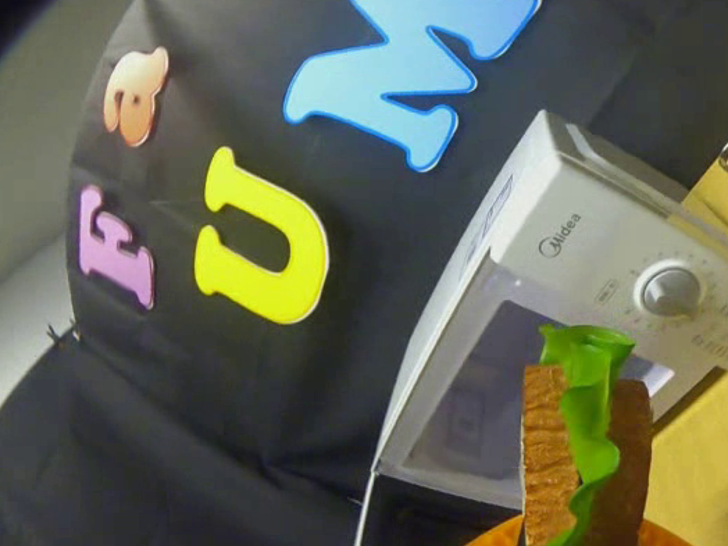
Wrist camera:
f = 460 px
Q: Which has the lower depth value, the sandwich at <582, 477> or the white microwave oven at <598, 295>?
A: I'd say the sandwich.
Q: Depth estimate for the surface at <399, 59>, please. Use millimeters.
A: The depth is 580 mm.
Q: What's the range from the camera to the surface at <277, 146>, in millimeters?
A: The surface at <277, 146> sits about 711 mm away.
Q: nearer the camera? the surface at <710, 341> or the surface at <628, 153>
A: The surface at <710, 341>, it seems.
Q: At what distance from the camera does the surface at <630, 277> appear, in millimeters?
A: The surface at <630, 277> sits about 239 mm away.
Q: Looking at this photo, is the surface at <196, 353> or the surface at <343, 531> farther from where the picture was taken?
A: The surface at <196, 353>, by depth.
